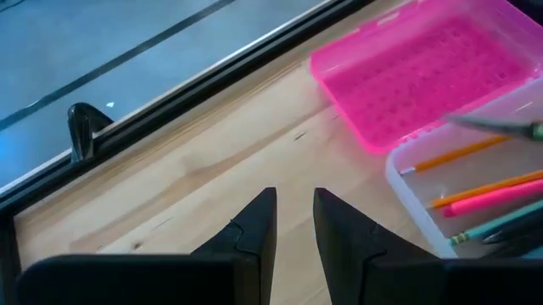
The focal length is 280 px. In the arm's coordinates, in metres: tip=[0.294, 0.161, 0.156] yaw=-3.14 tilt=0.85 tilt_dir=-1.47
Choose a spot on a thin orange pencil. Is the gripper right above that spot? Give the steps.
Thin orange pencil: at (513, 181)
Spot straight below the gripper: (305, 258)
Offset right in the picture ≈ 0.185 m
Offset up in the picture ≈ 0.057 m
Picture right, in the arm's axes = (cos(yaw), sin(yaw)) = (cos(-3.14), sin(-3.14)) = (-1.000, -0.002)
Picture up, in the arm's axes = (-sin(yaw), cos(yaw)) = (0.002, -1.000)
Move = offset right * picture right + offset up * picture up = 0.185 * (-1.000, -0.002) + 0.057 * (0.002, -1.000) = (-0.185, -0.057) m
Target = tip + move = (0.294, 0.161) + (-0.185, -0.057) = (0.109, 0.104) m
Distance to move = sqrt((-0.185)^2 + (-0.057)^2) = 0.194 m
Lined up (within 0.02 m)? 0.194 >= 0.02, so no
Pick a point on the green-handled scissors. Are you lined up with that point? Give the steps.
Green-handled scissors: at (529, 130)
Spot straight below the gripper: (305, 258)
Offset right in the picture ≈ 0.215 m
Offset up in the picture ≈ 0.105 m
Picture right, in the arm's axes = (cos(yaw), sin(yaw)) = (cos(-3.14), sin(-3.14)) = (-1.000, -0.002)
Picture up, in the arm's axes = (-sin(yaw), cos(yaw)) = (0.002, -1.000)
Move = offset right * picture right + offset up * picture up = 0.215 * (-1.000, -0.002) + 0.105 * (0.002, -1.000) = (-0.215, -0.105) m
Target = tip + move = (0.294, 0.161) + (-0.215, -0.105) = (0.079, 0.056) m
Distance to move = sqrt((-0.215)^2 + (-0.105)^2) = 0.239 m
Lined up (within 0.02 m)? 0.239 >= 0.02, so no
